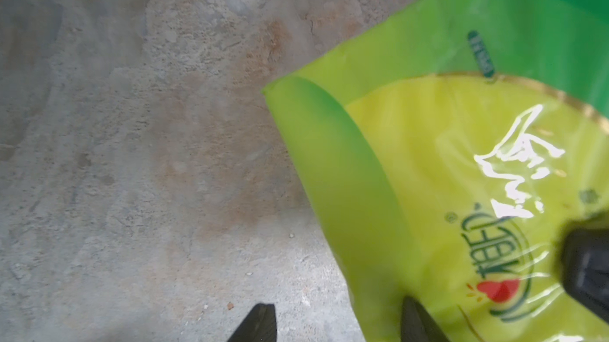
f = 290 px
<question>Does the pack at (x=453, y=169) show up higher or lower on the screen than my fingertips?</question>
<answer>higher</answer>
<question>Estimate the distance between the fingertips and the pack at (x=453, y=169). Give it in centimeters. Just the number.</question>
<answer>5.6</answer>
